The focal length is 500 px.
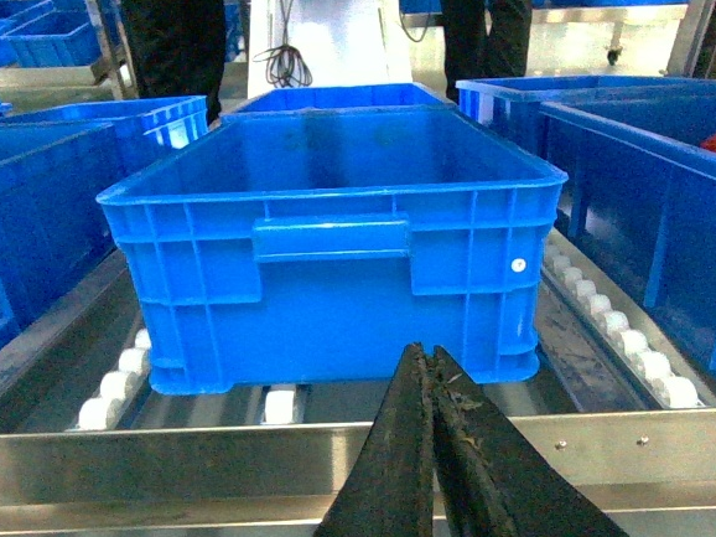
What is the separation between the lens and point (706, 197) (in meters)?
0.39

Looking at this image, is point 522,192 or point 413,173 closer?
point 522,192

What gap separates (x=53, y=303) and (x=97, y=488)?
0.950 ft

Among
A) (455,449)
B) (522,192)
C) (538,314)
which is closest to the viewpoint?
(455,449)

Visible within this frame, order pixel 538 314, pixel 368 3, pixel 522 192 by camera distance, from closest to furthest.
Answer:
pixel 522 192 < pixel 538 314 < pixel 368 3

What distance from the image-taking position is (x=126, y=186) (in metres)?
0.36

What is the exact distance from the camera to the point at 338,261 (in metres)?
0.34

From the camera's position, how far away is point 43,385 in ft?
1.45

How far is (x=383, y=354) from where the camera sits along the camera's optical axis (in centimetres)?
37.3

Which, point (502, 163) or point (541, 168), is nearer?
point (541, 168)

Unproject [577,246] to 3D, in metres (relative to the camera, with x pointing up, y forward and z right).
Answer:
(0.030, 0.662, 0.294)

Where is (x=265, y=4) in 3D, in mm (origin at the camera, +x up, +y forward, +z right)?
(782, 1466, -273)

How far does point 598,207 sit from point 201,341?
0.48 m

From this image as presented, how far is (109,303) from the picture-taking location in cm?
55.6

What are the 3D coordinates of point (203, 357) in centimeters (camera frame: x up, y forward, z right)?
(-6.8, 37.3, -11.7)

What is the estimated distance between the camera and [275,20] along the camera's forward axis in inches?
58.55

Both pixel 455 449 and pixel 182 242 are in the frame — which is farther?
pixel 182 242

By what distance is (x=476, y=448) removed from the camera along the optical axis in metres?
0.07

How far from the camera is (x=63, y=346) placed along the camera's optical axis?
0.47 m

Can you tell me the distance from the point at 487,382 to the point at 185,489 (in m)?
0.23

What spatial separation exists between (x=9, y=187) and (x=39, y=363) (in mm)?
178

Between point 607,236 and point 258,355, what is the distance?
0.43 metres

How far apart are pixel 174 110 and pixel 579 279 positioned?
0.79 m
